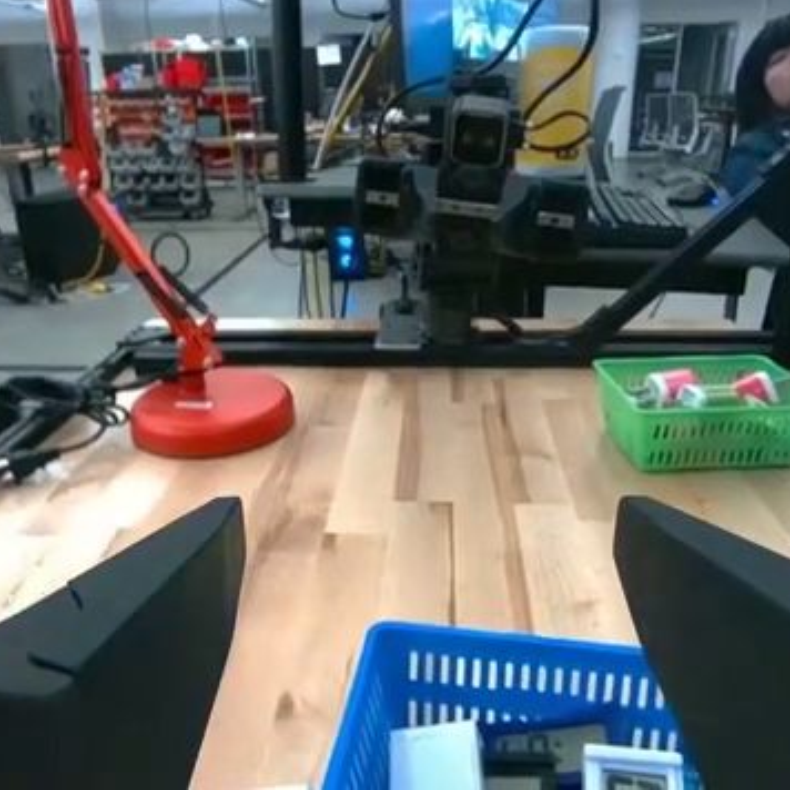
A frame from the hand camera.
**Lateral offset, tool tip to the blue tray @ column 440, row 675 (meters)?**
Right 0.020 meters

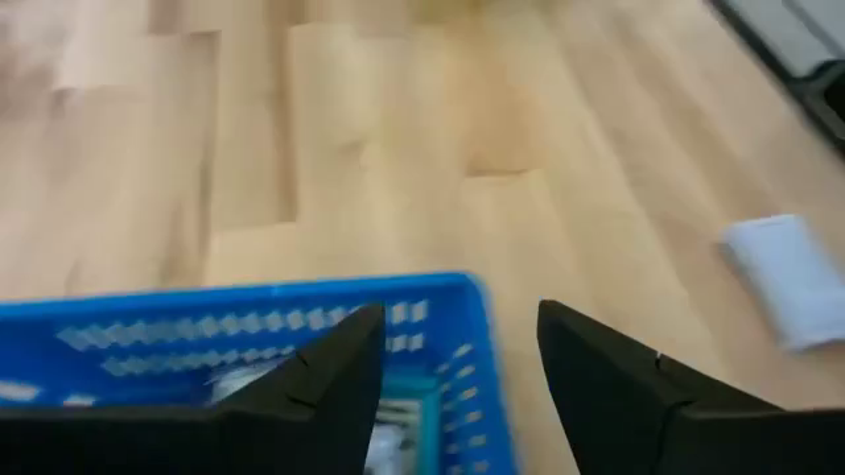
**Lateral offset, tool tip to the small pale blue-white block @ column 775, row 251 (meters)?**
Right 0.154 meters

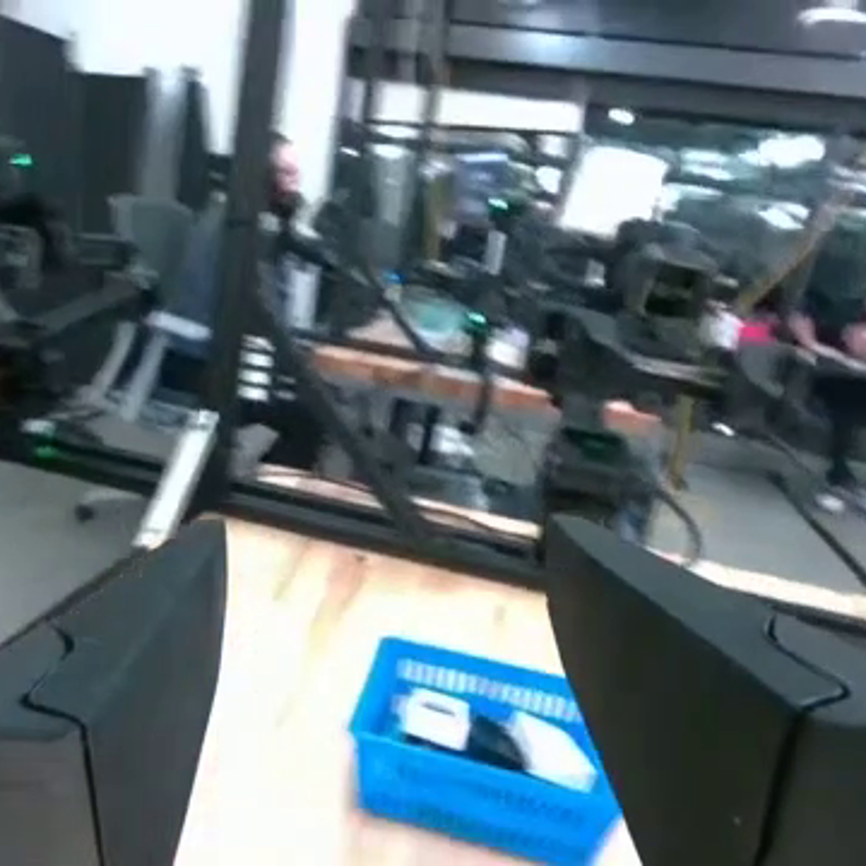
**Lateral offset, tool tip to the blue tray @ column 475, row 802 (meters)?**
Right 0.065 meters

